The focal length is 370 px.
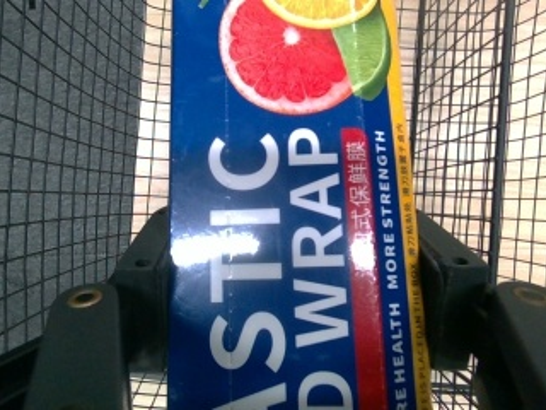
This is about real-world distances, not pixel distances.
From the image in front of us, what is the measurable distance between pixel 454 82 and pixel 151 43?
0.802 ft

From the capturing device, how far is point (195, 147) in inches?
2.70

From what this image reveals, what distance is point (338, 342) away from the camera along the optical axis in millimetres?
64

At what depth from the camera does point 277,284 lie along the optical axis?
0.214ft

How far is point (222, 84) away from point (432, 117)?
27.2 cm

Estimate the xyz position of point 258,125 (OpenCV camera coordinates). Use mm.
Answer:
(-3, -15, 69)

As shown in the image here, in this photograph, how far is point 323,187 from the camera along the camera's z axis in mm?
68

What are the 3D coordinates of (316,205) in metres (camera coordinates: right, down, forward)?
(0.008, 0.000, 0.067)

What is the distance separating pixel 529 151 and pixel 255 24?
31.3cm

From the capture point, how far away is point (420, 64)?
0.982 ft

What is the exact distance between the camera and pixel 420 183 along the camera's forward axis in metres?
0.302

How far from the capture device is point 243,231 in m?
0.066

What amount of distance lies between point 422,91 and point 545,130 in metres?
0.103

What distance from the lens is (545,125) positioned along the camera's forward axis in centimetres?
30.6

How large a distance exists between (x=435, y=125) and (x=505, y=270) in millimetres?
128

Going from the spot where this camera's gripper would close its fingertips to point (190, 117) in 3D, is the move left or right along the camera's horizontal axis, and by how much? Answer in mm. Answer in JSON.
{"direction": "left", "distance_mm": 18}

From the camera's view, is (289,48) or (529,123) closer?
(289,48)

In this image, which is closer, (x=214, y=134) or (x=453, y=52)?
(x=214, y=134)

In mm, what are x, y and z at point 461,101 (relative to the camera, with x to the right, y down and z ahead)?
(147, -81, 298)

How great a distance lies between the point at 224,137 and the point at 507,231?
12.11 inches

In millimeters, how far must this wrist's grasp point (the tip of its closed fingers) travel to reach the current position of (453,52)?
267

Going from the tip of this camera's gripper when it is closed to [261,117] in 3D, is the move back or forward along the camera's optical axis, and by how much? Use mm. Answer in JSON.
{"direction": "back", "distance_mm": 44}

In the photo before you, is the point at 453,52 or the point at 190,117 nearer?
the point at 190,117

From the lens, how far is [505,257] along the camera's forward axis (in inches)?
11.76

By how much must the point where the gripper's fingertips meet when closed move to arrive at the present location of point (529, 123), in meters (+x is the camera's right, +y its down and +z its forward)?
(0.201, -0.072, 0.192)
